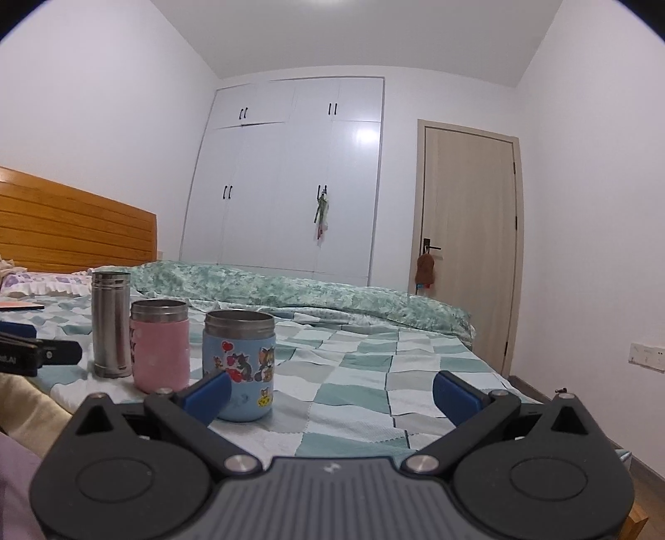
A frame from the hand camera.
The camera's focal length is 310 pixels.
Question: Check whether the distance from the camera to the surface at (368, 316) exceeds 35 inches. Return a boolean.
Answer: true

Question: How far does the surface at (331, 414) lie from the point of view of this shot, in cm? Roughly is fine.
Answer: approximately 34 centimetres

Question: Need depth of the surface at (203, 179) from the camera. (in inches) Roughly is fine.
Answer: approximately 102 inches

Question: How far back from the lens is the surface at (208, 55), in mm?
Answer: approximately 2151 millimetres

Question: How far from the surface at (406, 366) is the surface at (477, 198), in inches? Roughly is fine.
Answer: approximately 85 inches

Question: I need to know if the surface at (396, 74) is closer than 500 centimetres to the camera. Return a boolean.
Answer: true

